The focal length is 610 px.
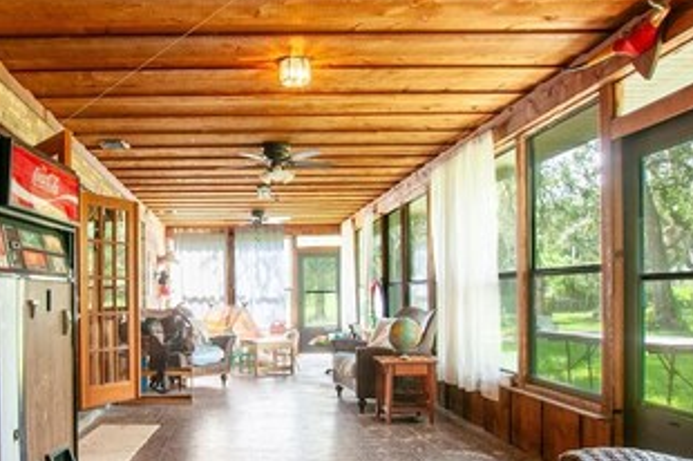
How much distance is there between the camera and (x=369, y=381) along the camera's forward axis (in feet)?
19.5

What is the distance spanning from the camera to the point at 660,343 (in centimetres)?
358

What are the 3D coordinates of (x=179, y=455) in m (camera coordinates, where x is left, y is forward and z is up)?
(1.19, 4.07, -1.60)

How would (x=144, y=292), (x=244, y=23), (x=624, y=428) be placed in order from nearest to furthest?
1. (x=244, y=23)
2. (x=624, y=428)
3. (x=144, y=292)

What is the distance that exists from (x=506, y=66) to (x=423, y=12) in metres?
1.05

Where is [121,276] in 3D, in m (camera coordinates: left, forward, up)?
(1.85, 4.76, -0.38)

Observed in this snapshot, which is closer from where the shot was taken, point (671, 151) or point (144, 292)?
point (671, 151)

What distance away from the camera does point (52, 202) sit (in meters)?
1.98

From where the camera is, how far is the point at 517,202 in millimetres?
5021

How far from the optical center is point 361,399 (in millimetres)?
5888

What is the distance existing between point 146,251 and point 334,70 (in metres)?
5.51

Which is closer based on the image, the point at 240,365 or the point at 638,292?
the point at 638,292

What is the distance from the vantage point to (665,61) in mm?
3482

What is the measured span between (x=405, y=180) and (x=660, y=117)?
4164 millimetres

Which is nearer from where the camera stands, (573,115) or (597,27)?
(597,27)

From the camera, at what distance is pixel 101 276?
4.54m

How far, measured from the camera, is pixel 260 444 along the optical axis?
177 inches

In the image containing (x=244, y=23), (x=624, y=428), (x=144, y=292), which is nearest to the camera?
(x=244, y=23)

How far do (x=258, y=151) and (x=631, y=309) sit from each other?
331cm

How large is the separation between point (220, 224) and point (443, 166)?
19.6 ft

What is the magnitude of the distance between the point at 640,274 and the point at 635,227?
0.87ft

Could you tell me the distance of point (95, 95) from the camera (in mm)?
3892

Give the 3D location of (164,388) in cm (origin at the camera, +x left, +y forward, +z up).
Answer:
(206, 650, -178)
